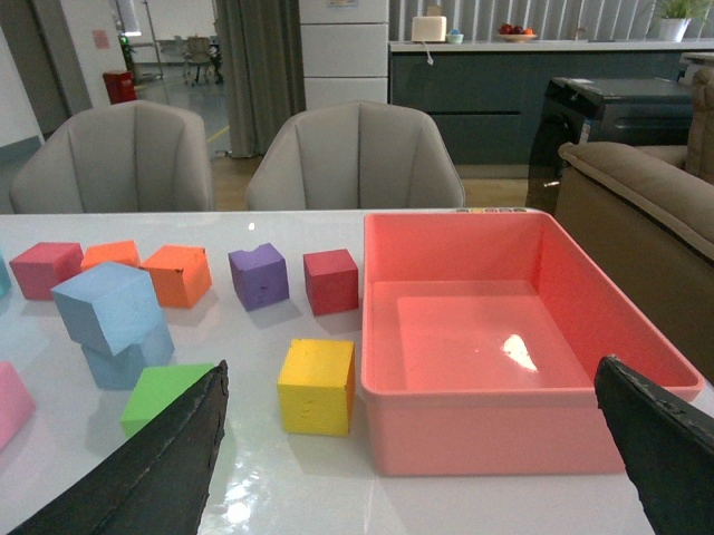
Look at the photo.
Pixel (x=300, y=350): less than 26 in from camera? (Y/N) Y.
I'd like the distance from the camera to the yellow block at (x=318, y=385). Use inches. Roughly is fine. Around 15 in.
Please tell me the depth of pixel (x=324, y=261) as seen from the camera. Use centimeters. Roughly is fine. Around 57 cm.
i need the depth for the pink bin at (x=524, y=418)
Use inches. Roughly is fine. Around 13 in.
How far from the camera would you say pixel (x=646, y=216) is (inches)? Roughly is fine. Around 47 in.
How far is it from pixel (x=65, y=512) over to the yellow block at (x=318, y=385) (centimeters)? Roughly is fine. Around 32 cm.
